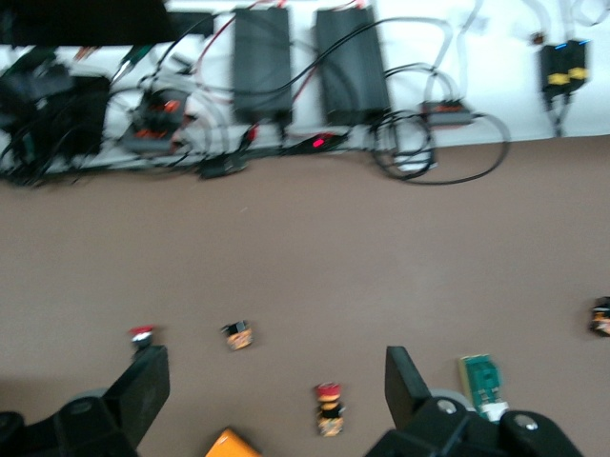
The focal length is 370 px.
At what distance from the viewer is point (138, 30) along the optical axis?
57.4 cm

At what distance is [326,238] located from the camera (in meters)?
0.68

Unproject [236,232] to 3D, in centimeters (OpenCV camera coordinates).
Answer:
(-13.0, 0.0, 67.6)

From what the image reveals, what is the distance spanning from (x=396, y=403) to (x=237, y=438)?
1.692 feet

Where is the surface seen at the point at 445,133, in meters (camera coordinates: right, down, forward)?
(0.280, -0.202, 0.748)

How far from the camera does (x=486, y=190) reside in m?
0.72

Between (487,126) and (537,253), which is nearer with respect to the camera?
(537,253)

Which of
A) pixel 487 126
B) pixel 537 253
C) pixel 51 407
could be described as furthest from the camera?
pixel 487 126

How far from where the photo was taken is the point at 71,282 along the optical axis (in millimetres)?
639

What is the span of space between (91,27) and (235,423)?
25.96 inches

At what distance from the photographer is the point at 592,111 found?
2.573ft

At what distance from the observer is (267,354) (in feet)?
2.05

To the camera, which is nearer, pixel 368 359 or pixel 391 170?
pixel 368 359

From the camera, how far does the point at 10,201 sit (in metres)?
0.67

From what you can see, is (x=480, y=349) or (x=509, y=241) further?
(x=509, y=241)

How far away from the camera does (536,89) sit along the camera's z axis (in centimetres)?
79.5

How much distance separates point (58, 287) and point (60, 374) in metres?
0.15

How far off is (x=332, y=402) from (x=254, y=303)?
0.680 ft

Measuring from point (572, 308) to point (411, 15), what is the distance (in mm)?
696

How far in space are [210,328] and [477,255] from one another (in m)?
0.50

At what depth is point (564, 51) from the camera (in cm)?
78.8

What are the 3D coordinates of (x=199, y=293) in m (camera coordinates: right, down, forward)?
(-0.189, 0.107, 0.645)

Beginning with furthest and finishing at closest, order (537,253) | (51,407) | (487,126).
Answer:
(487,126)
(537,253)
(51,407)
